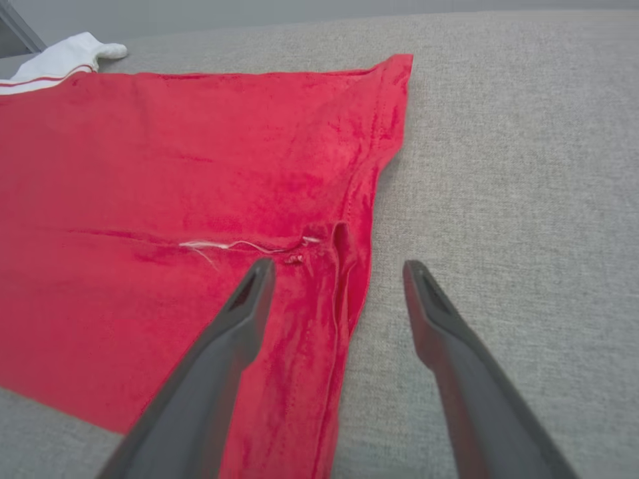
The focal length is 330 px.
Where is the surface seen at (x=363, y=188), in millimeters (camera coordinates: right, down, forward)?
(20, -23, 151)

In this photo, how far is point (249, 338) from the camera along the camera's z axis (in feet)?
0.271

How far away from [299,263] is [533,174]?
5.07 inches

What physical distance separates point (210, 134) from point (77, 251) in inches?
4.21

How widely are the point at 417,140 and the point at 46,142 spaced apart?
27.5 centimetres

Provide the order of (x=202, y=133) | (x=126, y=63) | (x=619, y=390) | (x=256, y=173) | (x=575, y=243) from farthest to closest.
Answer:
(x=126, y=63), (x=202, y=133), (x=256, y=173), (x=575, y=243), (x=619, y=390)

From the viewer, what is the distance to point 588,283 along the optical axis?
0.135 m

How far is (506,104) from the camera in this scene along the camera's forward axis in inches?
7.62

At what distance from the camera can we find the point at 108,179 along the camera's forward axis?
0.213 m

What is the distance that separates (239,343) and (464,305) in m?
0.102

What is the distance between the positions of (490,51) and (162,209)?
0.245m

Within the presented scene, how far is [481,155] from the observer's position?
0.176 meters

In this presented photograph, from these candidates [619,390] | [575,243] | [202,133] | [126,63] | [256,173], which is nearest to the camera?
[619,390]

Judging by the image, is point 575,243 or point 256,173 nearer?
point 575,243

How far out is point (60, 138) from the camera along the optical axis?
0.248 m

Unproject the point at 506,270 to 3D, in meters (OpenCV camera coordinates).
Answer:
(0.083, 0.014, 0.143)

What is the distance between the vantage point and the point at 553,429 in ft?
0.374

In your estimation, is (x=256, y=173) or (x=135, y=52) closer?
(x=256, y=173)

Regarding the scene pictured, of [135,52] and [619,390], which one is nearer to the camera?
[619,390]

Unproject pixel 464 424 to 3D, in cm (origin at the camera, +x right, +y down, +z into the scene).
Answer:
(2.9, 3.7, 6.4)

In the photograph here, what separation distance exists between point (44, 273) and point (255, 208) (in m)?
0.130

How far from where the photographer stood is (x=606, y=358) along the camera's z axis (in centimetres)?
12.1

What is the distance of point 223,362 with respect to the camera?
7.2 cm
